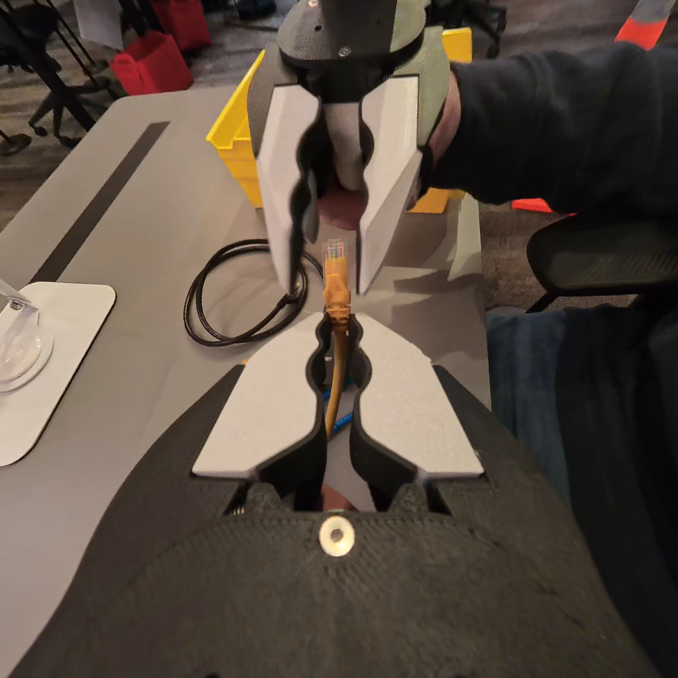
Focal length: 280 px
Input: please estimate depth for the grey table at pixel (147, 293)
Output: Around 37.4 cm
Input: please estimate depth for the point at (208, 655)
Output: Around 3.8 cm
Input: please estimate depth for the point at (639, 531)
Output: Around 18.6 cm
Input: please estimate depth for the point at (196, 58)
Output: Around 245.7 cm
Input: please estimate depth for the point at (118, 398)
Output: Around 31.2 cm
